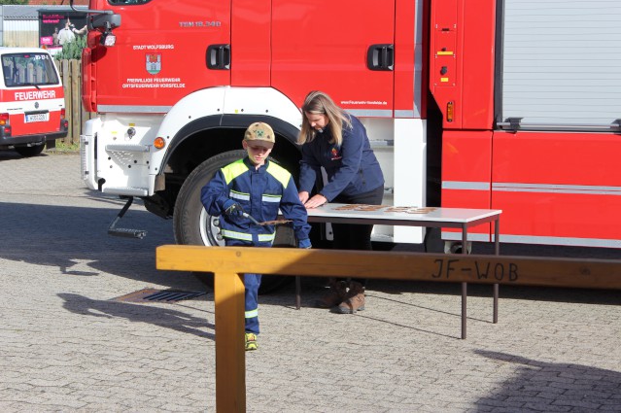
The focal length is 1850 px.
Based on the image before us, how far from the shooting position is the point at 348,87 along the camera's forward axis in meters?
14.4

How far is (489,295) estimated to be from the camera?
49.3ft

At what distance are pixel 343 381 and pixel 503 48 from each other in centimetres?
405

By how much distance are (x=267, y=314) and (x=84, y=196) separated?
41.9ft

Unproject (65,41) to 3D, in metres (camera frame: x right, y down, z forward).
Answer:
(-5.98, -4.03, 45.07)

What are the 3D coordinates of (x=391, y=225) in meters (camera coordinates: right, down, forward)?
(0.60, 0.15, 13.81)

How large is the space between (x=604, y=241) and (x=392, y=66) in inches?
83.9

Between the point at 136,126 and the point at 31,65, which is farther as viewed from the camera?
the point at 31,65

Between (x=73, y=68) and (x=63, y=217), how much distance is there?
14.9 metres

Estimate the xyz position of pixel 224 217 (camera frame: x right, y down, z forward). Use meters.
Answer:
(-0.57, 0.07, 12.13)

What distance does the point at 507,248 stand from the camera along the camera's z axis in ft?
60.5

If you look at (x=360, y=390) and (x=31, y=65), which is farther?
(x=31, y=65)

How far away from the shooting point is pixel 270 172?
12139mm

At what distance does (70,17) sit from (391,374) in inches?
2043

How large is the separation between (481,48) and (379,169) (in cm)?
119

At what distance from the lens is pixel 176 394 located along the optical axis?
33.2 ft

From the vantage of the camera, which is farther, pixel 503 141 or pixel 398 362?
pixel 503 141

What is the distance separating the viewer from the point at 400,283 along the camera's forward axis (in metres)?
16.0

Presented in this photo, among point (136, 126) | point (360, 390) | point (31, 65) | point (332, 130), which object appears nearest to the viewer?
point (360, 390)

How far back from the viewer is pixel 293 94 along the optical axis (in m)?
14.7

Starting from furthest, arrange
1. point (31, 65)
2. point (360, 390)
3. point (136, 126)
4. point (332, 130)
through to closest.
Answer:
point (31, 65)
point (136, 126)
point (332, 130)
point (360, 390)

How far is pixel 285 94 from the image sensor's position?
1475cm

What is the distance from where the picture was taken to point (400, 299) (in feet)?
48.3
